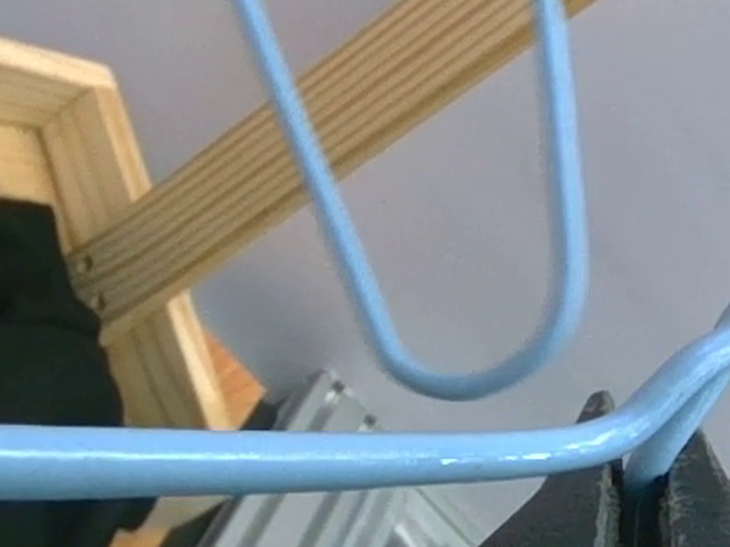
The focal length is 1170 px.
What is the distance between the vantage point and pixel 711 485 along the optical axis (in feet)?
0.357

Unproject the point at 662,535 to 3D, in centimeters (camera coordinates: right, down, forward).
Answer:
(2.5, 2.3, 9.7)

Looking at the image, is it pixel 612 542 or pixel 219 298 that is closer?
pixel 612 542

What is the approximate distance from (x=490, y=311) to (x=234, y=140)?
20.2 centimetres

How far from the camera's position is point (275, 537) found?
0.646 m

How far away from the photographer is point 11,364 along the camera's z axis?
0.501m

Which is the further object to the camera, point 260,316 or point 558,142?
point 260,316

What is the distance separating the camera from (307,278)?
0.717 metres

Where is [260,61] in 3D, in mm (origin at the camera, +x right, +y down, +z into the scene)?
(-49, -108, 624)

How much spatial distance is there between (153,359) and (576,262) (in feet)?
0.737

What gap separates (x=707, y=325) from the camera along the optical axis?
641 millimetres

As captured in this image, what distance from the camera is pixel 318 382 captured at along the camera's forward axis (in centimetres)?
74.1

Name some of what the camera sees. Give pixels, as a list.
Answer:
- hanger [20, 454]
- wire [646, 463]

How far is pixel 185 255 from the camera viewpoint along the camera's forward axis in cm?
57.3

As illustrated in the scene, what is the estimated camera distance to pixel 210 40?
64.1 centimetres

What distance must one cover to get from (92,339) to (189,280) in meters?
0.067

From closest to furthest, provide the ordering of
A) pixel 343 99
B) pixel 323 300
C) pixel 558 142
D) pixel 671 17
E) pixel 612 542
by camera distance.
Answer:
pixel 612 542
pixel 343 99
pixel 671 17
pixel 558 142
pixel 323 300

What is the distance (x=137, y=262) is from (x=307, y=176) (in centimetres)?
10.6
